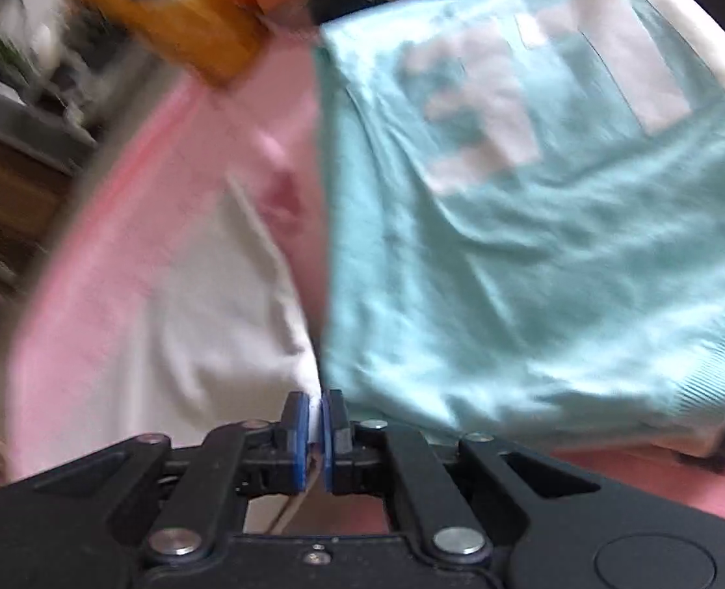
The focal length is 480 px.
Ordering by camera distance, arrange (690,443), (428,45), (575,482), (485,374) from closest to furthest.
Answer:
(575,482) → (690,443) → (485,374) → (428,45)

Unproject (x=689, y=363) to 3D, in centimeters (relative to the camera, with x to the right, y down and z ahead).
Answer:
(8.5, 1.8, 10.3)

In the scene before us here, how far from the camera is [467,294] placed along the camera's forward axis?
166 millimetres

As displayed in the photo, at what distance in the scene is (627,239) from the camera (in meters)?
0.136

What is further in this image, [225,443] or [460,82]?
[460,82]

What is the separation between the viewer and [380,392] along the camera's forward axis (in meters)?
0.166

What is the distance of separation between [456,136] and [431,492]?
0.472 feet

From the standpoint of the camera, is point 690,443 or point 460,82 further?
point 460,82

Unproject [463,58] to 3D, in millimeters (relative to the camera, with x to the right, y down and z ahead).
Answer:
(44, -98, 182)

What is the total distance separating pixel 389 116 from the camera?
19.7 centimetres

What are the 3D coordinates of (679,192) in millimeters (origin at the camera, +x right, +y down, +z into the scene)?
(102, -31, 127)

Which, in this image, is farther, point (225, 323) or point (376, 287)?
point (225, 323)

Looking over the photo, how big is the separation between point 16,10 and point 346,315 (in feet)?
7.937

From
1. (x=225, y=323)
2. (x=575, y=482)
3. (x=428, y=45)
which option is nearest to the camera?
(x=575, y=482)

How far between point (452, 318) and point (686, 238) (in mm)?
86

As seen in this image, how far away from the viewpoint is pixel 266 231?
11.30 inches

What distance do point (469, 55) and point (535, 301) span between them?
107 mm

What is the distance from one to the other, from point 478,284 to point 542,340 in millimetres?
30

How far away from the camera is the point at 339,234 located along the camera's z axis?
194mm

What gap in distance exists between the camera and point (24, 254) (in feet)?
6.739

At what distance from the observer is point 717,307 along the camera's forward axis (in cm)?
10.9

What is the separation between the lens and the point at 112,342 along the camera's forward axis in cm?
39.0

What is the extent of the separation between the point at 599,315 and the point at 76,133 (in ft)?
7.914
